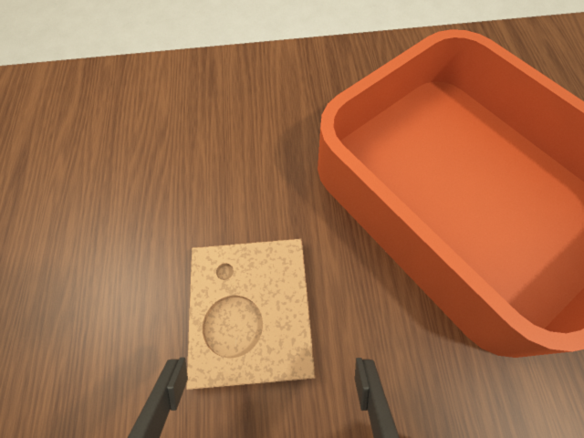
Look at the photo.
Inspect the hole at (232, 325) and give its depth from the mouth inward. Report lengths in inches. 0.2
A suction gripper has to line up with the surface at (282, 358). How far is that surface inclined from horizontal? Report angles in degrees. 0
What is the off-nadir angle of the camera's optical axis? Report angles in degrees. 24
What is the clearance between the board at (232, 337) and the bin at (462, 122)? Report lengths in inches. 1.4
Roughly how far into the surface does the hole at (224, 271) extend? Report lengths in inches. 0.2
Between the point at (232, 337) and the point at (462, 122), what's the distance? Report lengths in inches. 7.7
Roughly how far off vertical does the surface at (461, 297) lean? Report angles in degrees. 0
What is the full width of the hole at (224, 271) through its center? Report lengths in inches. 0.4
